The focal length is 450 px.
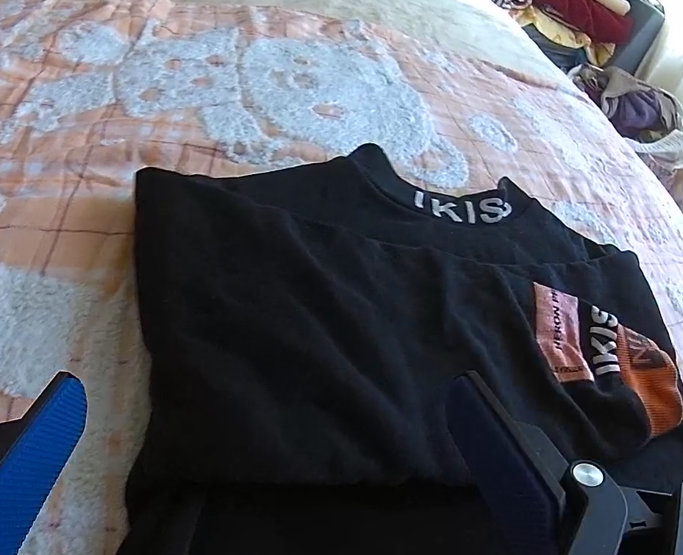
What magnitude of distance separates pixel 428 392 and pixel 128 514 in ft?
0.449

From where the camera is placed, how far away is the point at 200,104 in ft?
1.031

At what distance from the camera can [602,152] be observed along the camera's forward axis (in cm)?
55.6

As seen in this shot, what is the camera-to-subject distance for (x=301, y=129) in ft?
1.090

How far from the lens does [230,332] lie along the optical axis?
0.601 feet

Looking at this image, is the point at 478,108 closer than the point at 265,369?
No

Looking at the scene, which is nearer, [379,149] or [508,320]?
[508,320]

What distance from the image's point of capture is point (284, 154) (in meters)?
0.304

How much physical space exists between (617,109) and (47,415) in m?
1.701

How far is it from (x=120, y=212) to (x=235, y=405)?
0.134 meters

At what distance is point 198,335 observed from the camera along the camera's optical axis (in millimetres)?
179

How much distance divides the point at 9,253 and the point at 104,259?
53mm

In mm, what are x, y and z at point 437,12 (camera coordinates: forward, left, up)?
(737, -199, 488)

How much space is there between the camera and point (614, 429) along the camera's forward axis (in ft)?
0.718

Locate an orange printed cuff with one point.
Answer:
(654, 390)

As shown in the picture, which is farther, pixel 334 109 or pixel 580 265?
pixel 334 109

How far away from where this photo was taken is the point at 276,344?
0.186 m

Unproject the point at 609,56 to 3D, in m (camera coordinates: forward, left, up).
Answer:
(1.477, -1.161, 0.873)
